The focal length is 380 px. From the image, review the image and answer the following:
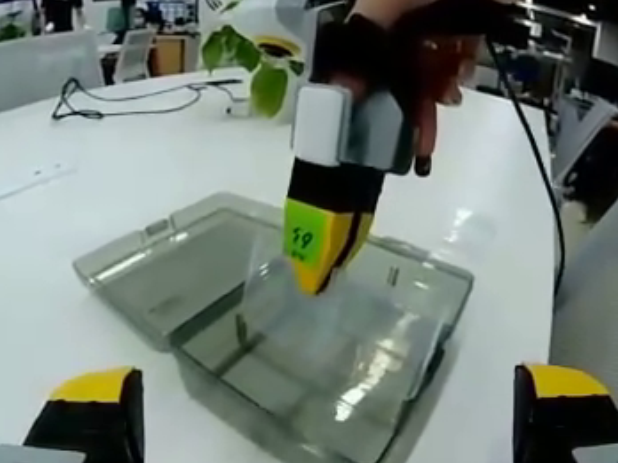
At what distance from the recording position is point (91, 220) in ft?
1.115

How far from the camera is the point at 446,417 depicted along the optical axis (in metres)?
0.192

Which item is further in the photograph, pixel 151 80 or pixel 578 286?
pixel 151 80

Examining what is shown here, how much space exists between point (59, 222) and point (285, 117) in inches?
18.68

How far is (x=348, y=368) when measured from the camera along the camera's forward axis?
225 millimetres

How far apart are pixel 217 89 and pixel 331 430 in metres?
0.962

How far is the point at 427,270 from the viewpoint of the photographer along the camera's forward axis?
25.4cm

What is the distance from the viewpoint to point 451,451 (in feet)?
0.564

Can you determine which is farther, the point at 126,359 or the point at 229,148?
the point at 229,148

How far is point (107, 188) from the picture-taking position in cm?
40.3

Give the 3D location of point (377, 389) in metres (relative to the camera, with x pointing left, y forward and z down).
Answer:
(-0.040, 0.211, 0.096)

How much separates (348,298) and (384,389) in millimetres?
86

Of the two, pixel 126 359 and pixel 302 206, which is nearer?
pixel 302 206

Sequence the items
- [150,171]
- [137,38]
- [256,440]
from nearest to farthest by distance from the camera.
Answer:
[256,440], [150,171], [137,38]

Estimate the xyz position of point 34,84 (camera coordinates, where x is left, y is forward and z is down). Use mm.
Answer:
(830, 834, -420)

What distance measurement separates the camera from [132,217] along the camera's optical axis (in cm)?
35.5

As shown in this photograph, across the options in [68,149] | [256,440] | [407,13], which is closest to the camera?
[407,13]

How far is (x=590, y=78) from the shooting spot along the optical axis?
2.616 meters

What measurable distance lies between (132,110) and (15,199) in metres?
0.439

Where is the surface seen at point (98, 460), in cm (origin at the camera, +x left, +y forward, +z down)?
(4.6, 6.1, 5.0)

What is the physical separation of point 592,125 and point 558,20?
188.13 inches

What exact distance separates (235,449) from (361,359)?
3.98 inches

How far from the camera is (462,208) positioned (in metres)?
0.441
